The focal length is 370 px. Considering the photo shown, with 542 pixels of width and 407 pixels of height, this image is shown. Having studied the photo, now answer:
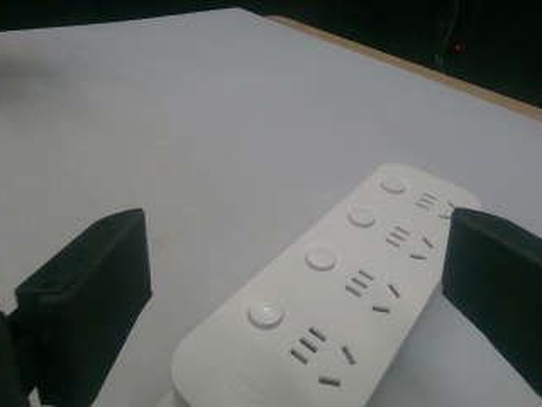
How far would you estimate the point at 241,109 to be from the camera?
1.232 feet

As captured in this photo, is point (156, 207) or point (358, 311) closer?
point (358, 311)

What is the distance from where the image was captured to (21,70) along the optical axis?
40.8 centimetres

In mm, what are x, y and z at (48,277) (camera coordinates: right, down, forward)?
(-39, 13, 63)

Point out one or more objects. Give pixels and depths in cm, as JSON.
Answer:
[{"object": "strip", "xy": [339, 289], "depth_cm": 16.8}]

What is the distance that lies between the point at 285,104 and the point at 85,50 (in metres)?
0.29

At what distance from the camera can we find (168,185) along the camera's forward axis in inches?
10.50

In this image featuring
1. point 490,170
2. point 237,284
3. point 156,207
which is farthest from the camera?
point 490,170

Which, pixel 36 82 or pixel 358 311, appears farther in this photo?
pixel 36 82

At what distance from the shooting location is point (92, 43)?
0.50 metres

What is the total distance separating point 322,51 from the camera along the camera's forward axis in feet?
1.81

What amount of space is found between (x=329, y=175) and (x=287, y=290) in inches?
5.88

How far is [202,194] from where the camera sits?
0.859 ft

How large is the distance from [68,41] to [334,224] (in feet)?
1.63

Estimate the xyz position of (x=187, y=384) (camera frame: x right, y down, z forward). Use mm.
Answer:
(-30, 64, 129)

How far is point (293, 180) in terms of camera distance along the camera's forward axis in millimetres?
285

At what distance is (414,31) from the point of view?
2.05 meters
